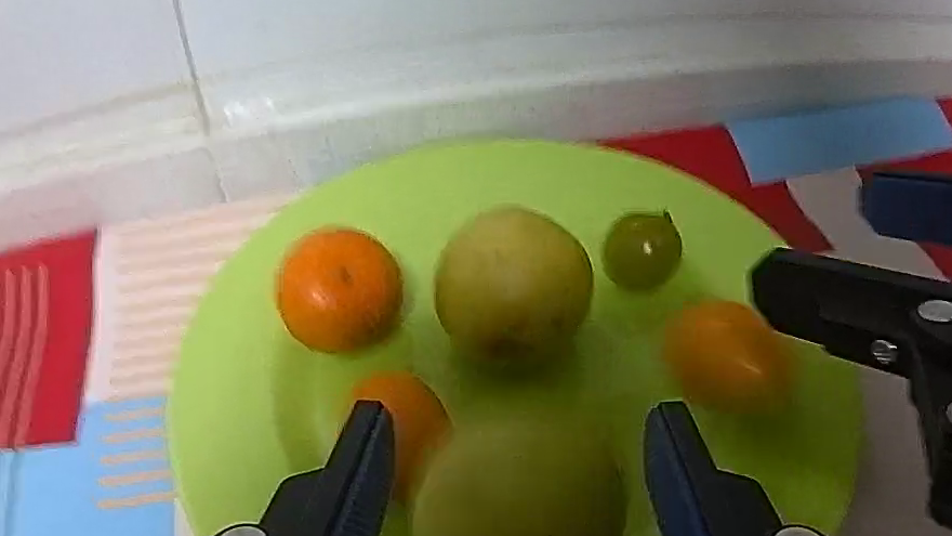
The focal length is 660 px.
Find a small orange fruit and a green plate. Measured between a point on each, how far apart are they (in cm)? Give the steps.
Small orange fruit: at (338, 282), depth: about 19.8 cm
Green plate: at (253, 414), depth: about 18.6 cm
Difference in the image plane: about 4.7 cm
Depth difference = 19.8 - 18.6 = 1.2 cm
Straight-line distance = sqrt(difference in the image plane^2 + depth difference^2) = sqrt(4.7^2 + 1.2^2) = 4.9 cm
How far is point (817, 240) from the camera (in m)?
0.269
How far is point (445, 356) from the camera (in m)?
0.216
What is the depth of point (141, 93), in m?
0.239
